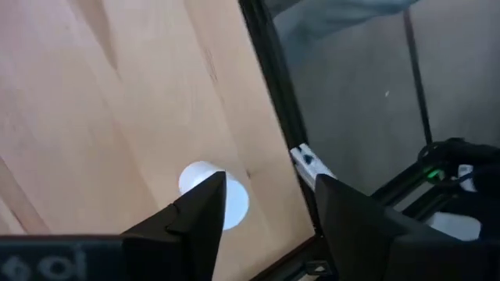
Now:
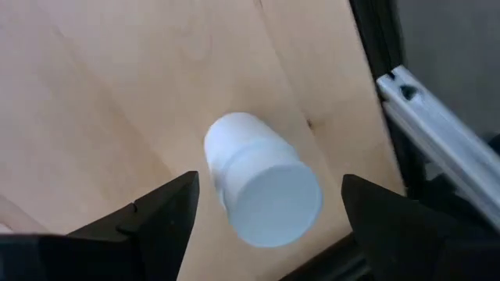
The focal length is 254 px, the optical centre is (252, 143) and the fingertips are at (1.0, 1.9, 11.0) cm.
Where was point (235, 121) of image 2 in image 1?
[203, 166]
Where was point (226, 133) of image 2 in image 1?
[198, 172]
